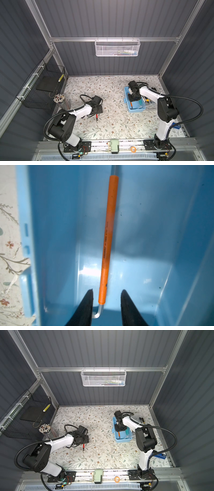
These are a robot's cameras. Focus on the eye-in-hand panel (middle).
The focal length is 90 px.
Work out how much the end effector should move sideways and vertically to point at the orange hex key at (109, 234). (Unit: inches)
Answer: right by 0.2 / up by 1.8
would 1 inch of forward travel leave the gripper short of the orange hex key at (109, 234)
Return a boolean.
Answer: True
